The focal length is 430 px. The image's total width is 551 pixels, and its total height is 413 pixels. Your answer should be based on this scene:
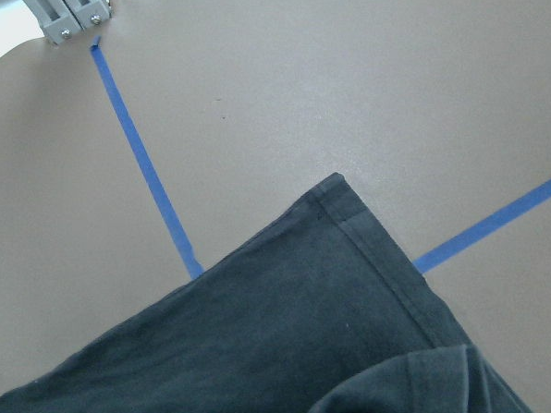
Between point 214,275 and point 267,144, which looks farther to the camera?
point 267,144

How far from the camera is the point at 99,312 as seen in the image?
0.959 ft

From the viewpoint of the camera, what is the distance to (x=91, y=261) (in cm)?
31.3

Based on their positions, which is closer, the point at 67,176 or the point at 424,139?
the point at 424,139

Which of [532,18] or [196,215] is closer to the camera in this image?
[196,215]

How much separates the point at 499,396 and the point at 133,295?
0.755 feet

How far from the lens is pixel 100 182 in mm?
346

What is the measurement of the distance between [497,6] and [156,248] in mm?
339

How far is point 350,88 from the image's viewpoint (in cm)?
34.4

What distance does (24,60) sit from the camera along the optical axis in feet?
1.44

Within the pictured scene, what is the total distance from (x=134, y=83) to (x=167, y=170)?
11.0cm

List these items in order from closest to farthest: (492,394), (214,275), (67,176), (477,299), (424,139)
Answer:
(492,394), (477,299), (214,275), (424,139), (67,176)

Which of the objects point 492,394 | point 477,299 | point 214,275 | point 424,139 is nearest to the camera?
point 492,394

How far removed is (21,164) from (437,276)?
1.139 ft

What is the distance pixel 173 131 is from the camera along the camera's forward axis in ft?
1.17

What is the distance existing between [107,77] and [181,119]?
0.10m

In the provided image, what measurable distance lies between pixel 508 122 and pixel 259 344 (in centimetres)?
23.0

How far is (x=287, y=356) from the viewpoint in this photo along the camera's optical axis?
25.2 centimetres

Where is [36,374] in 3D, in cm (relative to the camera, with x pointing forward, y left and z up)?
(27.9, 15.6, -11.0)

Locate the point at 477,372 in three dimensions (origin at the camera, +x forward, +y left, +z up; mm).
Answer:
(233, -111, -92)

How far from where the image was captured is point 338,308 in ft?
0.85

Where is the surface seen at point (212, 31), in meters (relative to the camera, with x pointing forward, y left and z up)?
(0.408, 0.060, 0.166)

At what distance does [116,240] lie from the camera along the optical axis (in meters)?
0.32
